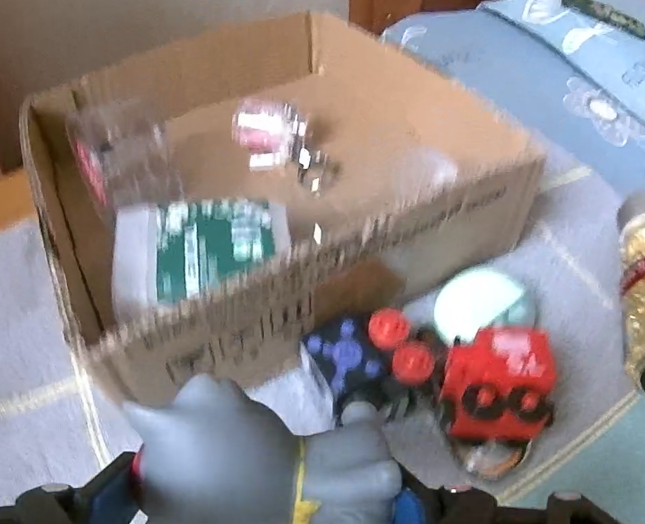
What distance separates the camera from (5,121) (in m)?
0.781

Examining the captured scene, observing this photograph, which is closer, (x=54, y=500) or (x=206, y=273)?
(x=54, y=500)

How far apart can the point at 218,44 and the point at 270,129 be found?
104mm

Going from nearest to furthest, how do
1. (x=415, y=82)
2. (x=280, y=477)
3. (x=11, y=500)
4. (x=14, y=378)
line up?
(x=280, y=477) → (x=11, y=500) → (x=14, y=378) → (x=415, y=82)

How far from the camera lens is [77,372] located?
0.244 metres

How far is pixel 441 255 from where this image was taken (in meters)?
0.262

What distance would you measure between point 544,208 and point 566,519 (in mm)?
301

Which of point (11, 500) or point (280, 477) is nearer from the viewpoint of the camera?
point (280, 477)

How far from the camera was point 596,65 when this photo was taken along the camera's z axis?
26.92 inches

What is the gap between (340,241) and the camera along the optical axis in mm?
207

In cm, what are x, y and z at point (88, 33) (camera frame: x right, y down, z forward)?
(-39.0, -41.9, 76.5)

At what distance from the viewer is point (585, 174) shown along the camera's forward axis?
37.6 cm

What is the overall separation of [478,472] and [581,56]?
0.742 metres

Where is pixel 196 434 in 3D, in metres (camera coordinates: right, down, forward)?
(-0.030, 0.041, 0.114)

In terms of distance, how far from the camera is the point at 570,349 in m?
0.265

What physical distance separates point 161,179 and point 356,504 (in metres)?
0.236

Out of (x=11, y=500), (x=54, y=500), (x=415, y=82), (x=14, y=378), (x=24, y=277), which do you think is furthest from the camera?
(x=415, y=82)

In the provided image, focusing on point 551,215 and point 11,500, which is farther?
point 551,215

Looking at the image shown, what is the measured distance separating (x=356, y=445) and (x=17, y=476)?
18.7 cm

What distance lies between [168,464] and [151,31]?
0.897 m

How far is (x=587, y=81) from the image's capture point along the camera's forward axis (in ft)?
2.315

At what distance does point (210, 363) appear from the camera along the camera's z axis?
0.211 metres

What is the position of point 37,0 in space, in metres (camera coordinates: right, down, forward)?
(-0.448, -0.462, 0.674)
